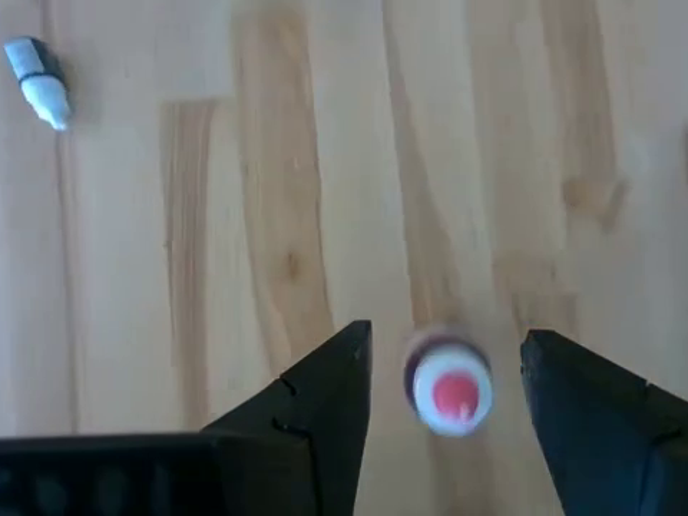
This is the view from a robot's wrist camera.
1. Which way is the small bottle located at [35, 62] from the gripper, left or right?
left
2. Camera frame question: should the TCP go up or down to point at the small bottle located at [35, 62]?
up
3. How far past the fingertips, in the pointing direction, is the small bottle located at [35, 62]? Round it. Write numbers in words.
six inches
